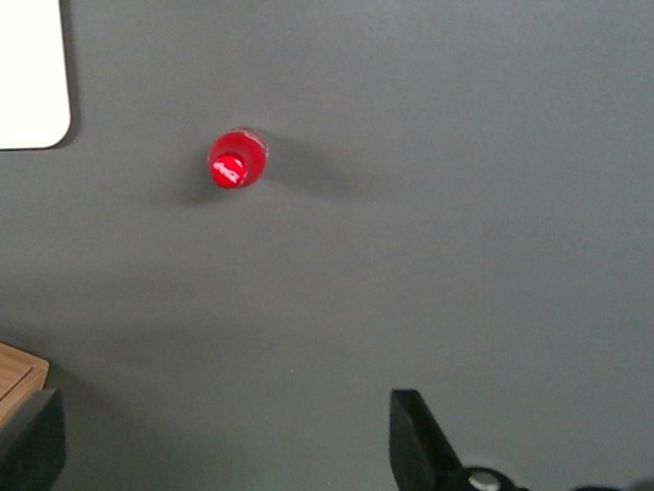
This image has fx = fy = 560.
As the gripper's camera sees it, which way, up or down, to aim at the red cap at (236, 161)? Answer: Up
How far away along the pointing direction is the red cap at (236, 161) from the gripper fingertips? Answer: 0.31 metres
